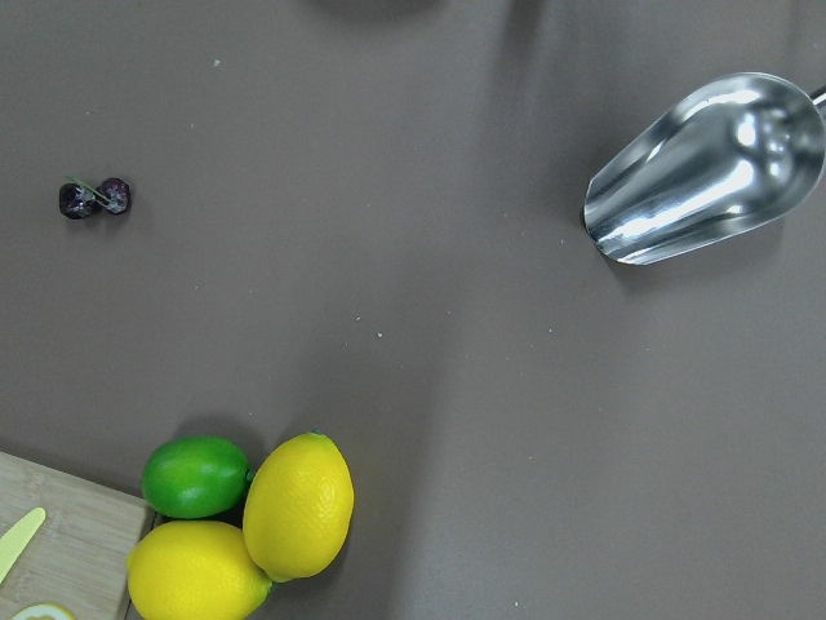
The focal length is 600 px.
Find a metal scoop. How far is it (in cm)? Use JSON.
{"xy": [729, 160], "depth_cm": 38.9}
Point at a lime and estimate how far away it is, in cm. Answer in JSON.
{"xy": [196, 477], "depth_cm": 37.8}
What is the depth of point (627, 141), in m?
0.42
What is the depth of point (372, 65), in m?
0.45
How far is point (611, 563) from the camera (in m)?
0.39
